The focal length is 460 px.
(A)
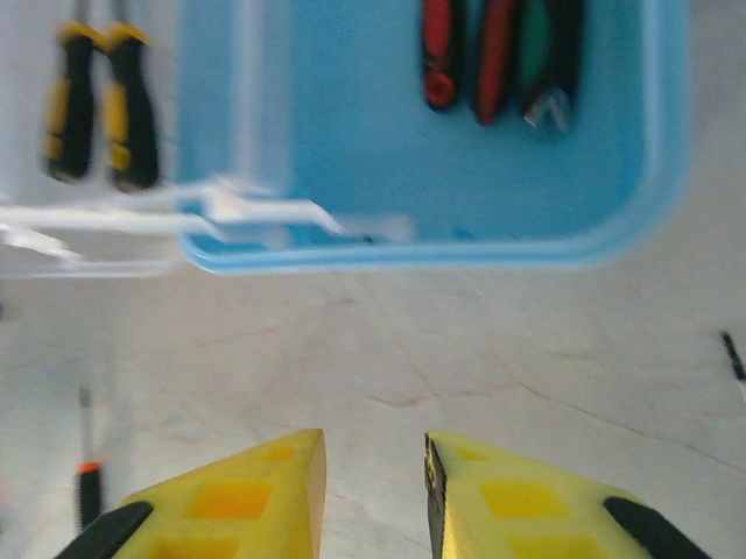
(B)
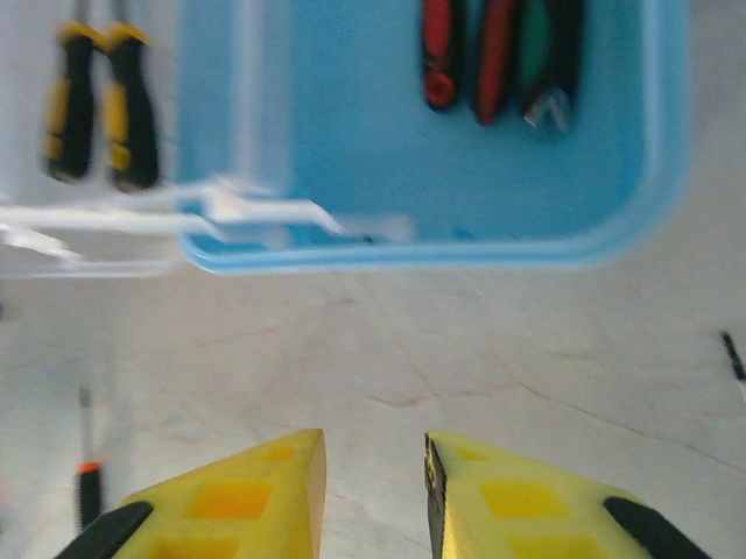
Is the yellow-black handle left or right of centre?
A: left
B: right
A: left

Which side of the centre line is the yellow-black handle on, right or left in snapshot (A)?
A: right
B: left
B: left

